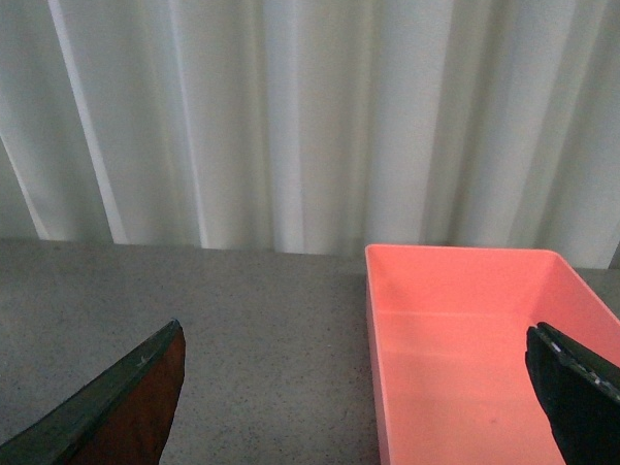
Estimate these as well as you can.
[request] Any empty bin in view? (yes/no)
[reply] Yes
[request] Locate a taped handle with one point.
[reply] I can't spot any taped handle.
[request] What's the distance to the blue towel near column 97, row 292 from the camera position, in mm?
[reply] I'd need a view that shows the blue towel, and this one doesn't.
